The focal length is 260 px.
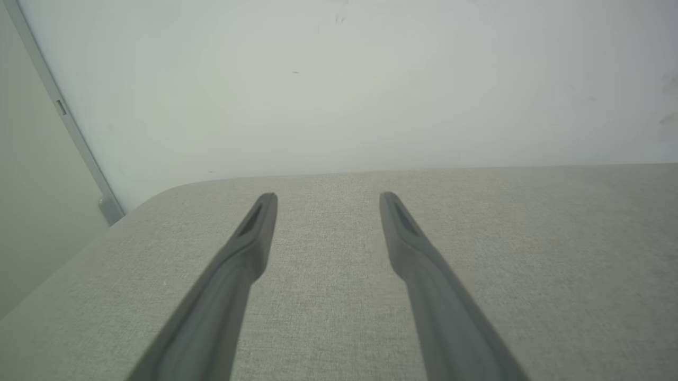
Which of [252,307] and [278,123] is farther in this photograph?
[278,123]

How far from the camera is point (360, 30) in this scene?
522 mm

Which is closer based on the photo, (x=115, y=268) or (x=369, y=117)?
(x=115, y=268)

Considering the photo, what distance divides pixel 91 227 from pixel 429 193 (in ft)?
2.996

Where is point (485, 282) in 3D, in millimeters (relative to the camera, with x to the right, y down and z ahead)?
(131, 90, 228)

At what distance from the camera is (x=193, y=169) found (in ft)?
2.331

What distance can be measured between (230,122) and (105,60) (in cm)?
32.0

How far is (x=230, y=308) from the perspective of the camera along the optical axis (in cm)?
6.8

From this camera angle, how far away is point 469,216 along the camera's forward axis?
312 mm

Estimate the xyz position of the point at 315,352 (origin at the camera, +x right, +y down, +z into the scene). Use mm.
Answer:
(-18, 129, 193)

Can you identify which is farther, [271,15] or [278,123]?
[278,123]

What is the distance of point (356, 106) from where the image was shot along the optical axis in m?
0.593

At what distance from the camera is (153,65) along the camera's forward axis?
0.582m

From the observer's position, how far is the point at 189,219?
0.373 m

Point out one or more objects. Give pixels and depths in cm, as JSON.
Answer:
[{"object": "grey frame strip", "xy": [64, 111], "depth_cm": 63.2}]

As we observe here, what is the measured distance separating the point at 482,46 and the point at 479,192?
34.5cm

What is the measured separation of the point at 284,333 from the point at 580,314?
23.6cm

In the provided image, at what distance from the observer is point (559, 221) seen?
28.8cm
